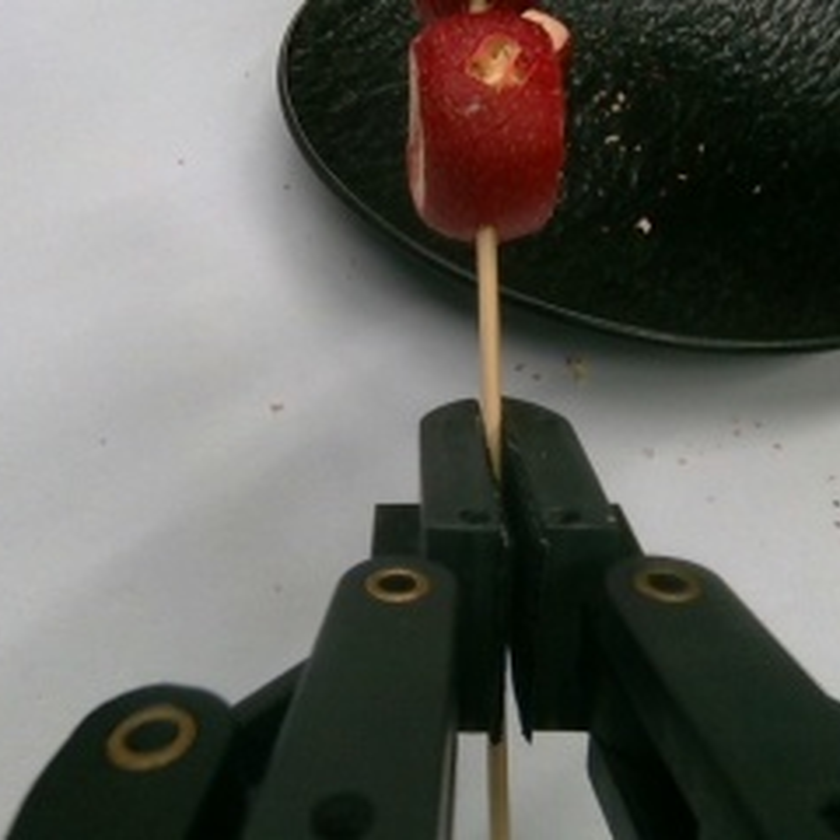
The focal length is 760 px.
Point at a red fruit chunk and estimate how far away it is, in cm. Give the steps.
Position in the image: (484, 57)
Endpoints: (411, 126), (561, 126)
Apparent size = 561 - 411 = 150 px
Real size ≈ 2.0 cm
Depth = focal length × real size / apparent size = 760 × 2.0 / 150 = 10.1 cm
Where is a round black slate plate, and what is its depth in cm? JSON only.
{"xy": [782, 218], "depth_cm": 20.8}
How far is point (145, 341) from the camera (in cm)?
17.9
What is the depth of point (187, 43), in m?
0.256
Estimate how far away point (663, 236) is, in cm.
20.0
